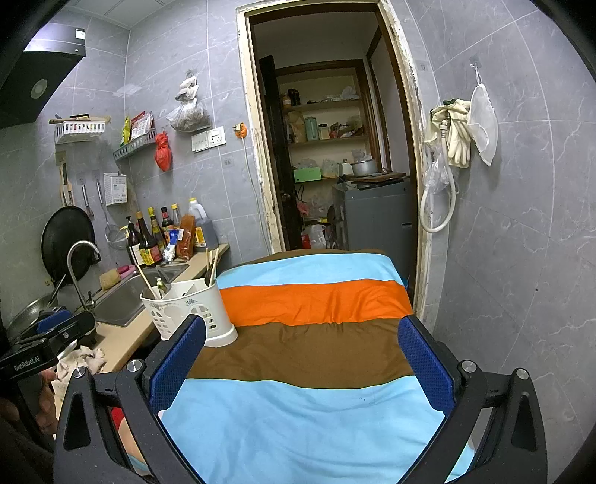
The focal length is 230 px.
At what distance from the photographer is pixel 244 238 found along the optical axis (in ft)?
3.456

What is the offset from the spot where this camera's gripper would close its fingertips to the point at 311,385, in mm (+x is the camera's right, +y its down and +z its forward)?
(17, 163, 166)

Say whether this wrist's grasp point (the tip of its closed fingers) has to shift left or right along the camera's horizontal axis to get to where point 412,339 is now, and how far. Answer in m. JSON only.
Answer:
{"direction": "right", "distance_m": 0.051}

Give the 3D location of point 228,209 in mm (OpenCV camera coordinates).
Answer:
(-325, -193, 1008)

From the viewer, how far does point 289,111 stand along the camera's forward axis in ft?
6.268

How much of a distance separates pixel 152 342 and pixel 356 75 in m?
2.484

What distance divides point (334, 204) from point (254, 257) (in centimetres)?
89.0

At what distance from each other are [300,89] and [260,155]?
5.152 feet

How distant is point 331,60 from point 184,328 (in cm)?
244.0

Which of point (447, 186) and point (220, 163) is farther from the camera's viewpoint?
point (220, 163)

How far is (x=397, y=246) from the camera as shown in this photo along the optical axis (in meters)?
1.393

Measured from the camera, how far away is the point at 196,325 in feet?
0.330

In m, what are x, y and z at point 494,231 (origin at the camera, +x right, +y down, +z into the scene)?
(0.662, -0.068, 0.564)

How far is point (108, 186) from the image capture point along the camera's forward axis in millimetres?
775

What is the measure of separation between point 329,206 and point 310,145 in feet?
2.146

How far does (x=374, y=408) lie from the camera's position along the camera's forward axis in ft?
0.787

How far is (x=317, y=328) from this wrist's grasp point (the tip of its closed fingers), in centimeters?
31.9

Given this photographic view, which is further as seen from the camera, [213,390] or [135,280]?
[135,280]

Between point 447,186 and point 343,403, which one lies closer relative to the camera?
point 343,403

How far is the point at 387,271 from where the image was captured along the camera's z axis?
604 mm

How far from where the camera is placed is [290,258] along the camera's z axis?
0.734 metres

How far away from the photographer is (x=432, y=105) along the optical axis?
733 millimetres

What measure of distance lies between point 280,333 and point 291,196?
1.511m

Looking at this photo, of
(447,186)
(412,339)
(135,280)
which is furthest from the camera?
(135,280)

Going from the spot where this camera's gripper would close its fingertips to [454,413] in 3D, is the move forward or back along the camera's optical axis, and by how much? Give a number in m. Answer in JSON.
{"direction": "back", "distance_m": 0.086}

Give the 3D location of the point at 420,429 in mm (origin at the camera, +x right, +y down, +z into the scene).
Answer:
(149, 220, 188)

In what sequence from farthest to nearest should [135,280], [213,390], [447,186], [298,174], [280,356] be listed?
1. [298,174]
2. [135,280]
3. [447,186]
4. [280,356]
5. [213,390]
